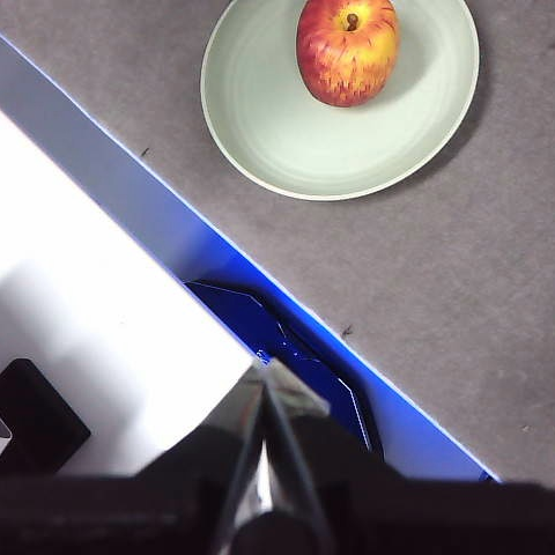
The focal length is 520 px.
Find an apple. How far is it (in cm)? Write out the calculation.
Location: (347, 37)
Endpoints: (297, 53), (397, 53)
Span in the image = 397 - 297 = 100 px
Actual span ≈ 6.5 cm
Distance = focal length × actual span / span in the image = 520 × 6.5 / 100 = 33.8 cm
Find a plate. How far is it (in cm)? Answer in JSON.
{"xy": [301, 147], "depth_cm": 39.9}
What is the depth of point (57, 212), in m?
0.433
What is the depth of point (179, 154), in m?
0.421
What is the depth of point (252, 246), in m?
0.396
